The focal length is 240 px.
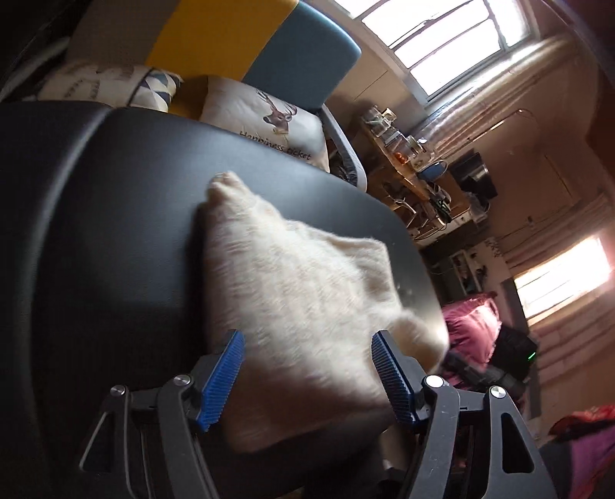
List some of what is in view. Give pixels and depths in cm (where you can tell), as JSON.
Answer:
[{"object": "cream knit sweater", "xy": [304, 307]}, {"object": "black padded tabletop", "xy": [115, 238], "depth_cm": 19.5}]

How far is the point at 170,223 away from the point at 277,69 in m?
0.841

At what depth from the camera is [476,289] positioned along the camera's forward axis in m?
2.142

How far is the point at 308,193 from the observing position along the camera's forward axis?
0.469 m

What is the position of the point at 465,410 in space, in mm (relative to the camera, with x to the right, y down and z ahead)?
(60, 55, 63)

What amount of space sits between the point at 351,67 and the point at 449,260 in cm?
227.1

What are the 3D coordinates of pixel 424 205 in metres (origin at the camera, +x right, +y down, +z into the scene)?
(0.884, -0.465, 1.605)

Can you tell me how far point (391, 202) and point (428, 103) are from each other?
2.971 feet

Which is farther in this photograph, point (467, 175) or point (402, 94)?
point (467, 175)

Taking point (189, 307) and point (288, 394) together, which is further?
point (189, 307)

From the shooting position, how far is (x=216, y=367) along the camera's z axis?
0.284 ft

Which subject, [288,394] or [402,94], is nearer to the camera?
[288,394]

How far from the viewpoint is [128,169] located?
23.1 centimetres

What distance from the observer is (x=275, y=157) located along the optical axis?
45.0cm

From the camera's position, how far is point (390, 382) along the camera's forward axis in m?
0.091

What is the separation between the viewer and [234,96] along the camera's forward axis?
614mm

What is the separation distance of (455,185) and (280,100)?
184.8cm

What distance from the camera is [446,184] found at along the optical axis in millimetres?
1864
